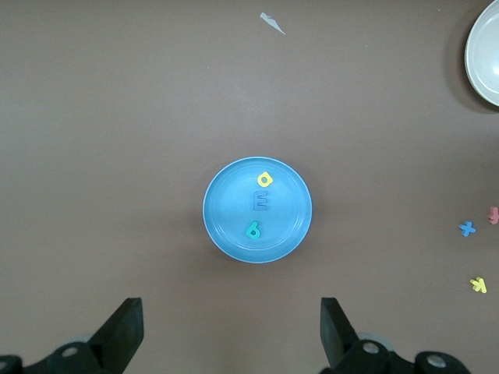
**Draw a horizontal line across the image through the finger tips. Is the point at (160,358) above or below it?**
below

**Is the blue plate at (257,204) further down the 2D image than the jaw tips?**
no

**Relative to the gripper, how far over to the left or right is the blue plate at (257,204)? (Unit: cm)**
right by 2.0 cm

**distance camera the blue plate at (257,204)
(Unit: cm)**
approximately 56.3 cm

